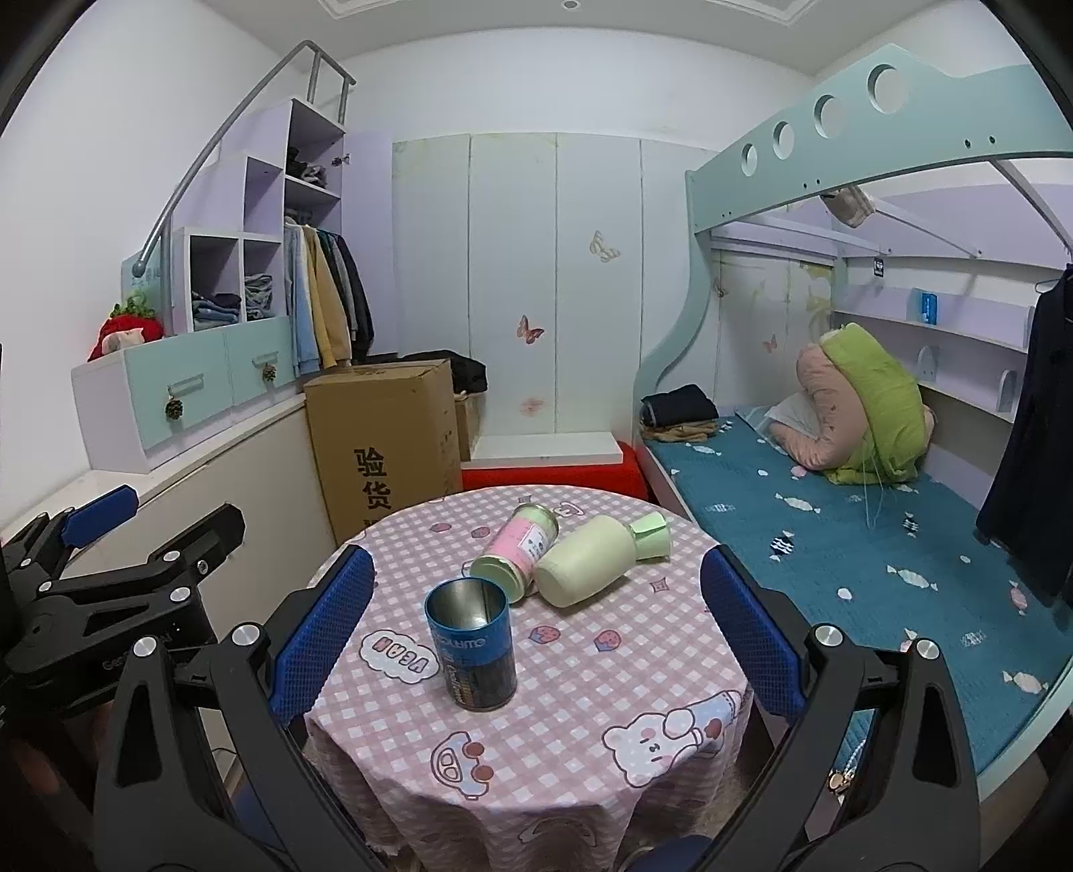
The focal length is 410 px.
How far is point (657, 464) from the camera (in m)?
1.575
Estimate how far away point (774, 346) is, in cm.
182.2
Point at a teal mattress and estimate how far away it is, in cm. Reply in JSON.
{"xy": [870, 567], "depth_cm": 76.6}
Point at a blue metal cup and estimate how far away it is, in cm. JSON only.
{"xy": [467, 613], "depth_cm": 31.1}
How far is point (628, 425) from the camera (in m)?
1.972
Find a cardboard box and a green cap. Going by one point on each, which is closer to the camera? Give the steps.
Cardboard box: at (467, 404), depth ≈ 170.2 cm
Green cap: at (650, 531), depth ≈ 48.8 cm
Comparison: 48.8 < 170.2
Answer: green cap
